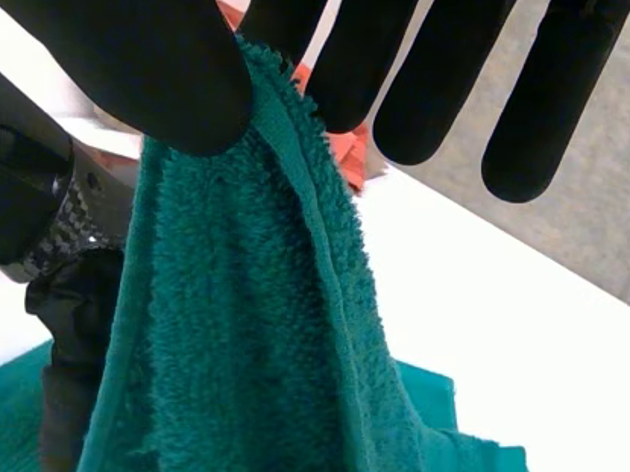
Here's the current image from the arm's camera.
Is the spot at pixel (x=539, y=314) or is the spot at pixel (x=18, y=8) the farther one from the camera?
The spot at pixel (x=539, y=314)

Is the spot at pixel (x=383, y=228) or is the spot at pixel (x=544, y=161) the farther one from the camera?
The spot at pixel (x=383, y=228)

Is the spot at pixel (x=431, y=396) or is the spot at pixel (x=3, y=421) the farther one from the camera?
The spot at pixel (x=431, y=396)

In this photo, does the spot at pixel (x=416, y=266) lie less than 1600 mm from the point the shot was taken from? Answer yes or no.
Yes

